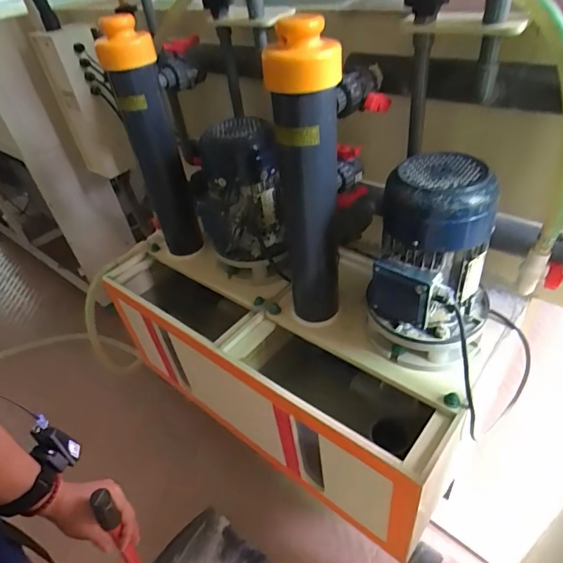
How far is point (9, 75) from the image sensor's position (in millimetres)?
1316

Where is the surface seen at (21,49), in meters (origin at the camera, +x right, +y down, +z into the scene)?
(-0.789, -0.704, 1.272)

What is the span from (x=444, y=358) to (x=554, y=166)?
32.9cm

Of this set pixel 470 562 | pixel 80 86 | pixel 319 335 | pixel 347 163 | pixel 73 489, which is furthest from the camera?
pixel 80 86

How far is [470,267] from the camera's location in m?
0.588

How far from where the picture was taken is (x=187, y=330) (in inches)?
32.96

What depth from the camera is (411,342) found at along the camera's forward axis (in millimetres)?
658

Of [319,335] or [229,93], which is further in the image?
[229,93]

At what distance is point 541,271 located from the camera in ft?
2.104

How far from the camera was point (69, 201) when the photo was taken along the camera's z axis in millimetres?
1551

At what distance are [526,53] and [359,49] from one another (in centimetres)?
28.9

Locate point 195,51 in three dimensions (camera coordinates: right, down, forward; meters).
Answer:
(-0.192, -0.512, 0.934)

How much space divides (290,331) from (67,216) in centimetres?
116.6

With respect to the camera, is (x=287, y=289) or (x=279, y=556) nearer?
(x=287, y=289)

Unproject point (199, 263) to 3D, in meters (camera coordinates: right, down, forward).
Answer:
(-0.197, -0.043, 1.008)

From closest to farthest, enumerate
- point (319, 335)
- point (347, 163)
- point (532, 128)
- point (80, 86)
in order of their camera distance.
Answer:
point (532, 128)
point (347, 163)
point (319, 335)
point (80, 86)

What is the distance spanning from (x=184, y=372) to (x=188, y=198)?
1.388 ft

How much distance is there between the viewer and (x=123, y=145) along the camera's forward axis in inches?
53.35

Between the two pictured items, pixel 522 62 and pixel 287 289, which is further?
pixel 287 289

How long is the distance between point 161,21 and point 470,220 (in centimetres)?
86.6

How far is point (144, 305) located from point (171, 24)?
0.638m

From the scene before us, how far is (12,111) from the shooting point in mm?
1353

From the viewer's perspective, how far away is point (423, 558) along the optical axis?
3.131ft
